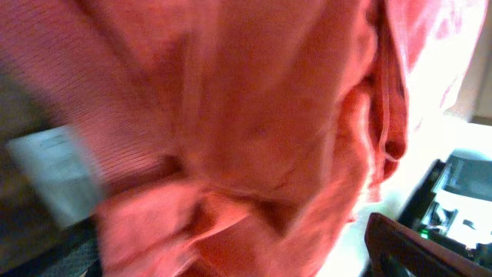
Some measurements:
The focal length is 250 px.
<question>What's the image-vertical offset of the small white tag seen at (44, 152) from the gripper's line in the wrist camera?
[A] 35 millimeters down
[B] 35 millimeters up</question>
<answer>[B]</answer>
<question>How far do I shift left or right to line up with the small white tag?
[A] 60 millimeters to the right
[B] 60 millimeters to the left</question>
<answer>[B]</answer>
